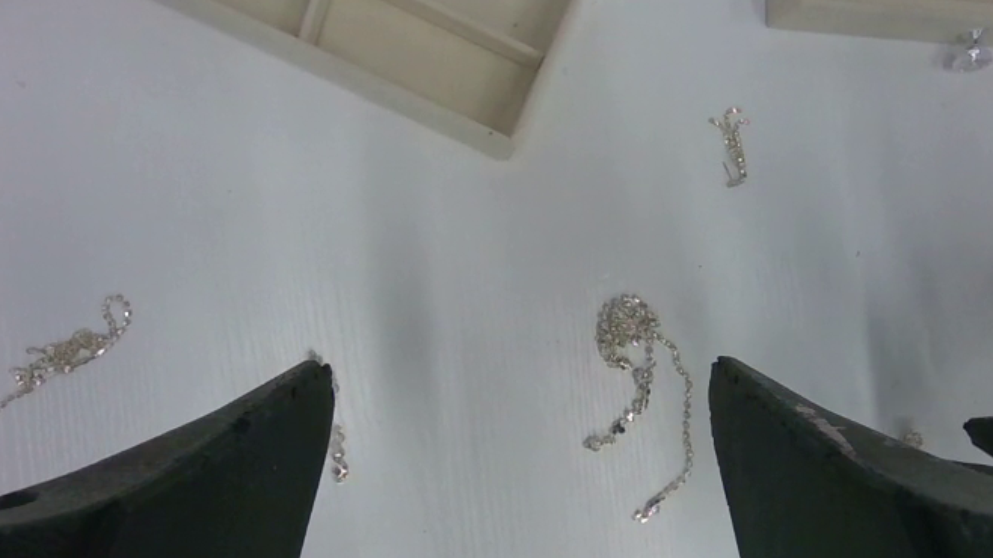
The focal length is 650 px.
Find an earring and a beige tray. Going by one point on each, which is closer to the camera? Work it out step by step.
Earring: pixel (731, 119), depth ≈ 33.9 cm
Beige tray: pixel (420, 14), depth ≈ 30.5 cm
Depths: 30.5 < 33.9
Closer: beige tray
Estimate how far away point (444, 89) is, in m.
0.310
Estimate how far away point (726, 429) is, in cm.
13.5
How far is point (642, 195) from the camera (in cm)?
33.0
